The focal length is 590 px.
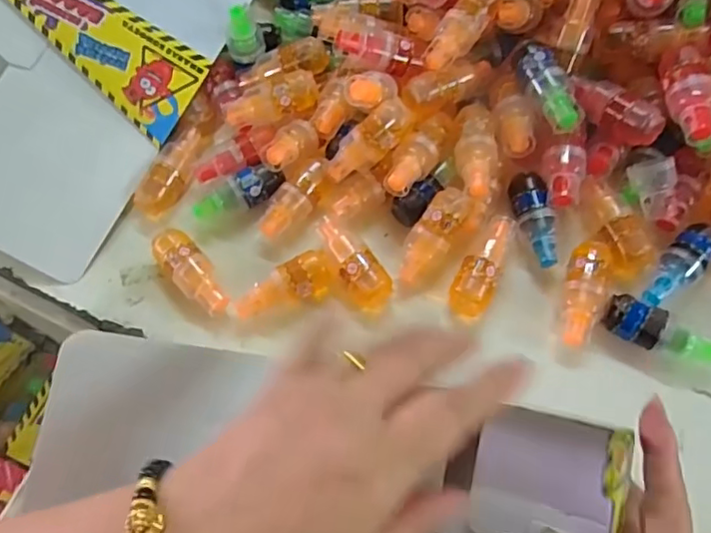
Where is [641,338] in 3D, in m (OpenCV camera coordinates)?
(0.200, 0.051, 0.409)

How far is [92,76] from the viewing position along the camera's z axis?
0.472 metres

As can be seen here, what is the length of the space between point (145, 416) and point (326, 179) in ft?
0.807

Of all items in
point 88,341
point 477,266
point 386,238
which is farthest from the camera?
point 386,238

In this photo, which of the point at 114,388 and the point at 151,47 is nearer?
the point at 114,388

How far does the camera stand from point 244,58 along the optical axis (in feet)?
1.661

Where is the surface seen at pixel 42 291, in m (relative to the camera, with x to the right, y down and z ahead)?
(-0.248, 0.020, 0.465)

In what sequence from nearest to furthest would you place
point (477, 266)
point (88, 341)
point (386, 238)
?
1. point (88, 341)
2. point (477, 266)
3. point (386, 238)

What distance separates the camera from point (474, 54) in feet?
1.685

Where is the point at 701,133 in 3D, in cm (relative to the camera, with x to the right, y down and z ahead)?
(24.0, -9.3, 40.7)

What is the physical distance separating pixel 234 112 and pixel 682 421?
0.402 m

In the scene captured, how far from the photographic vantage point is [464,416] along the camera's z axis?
21.8 cm

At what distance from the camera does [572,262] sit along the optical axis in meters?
0.434

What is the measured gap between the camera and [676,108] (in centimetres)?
41.8

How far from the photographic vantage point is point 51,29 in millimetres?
466

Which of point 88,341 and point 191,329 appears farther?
point 191,329

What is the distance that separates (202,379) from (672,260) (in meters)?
0.345

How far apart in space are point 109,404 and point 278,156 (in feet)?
0.780

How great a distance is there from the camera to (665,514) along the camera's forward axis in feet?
0.918

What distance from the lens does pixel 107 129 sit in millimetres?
473

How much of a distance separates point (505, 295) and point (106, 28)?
0.386 m

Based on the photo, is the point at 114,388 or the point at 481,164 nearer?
the point at 114,388

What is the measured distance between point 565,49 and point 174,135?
32.6 cm
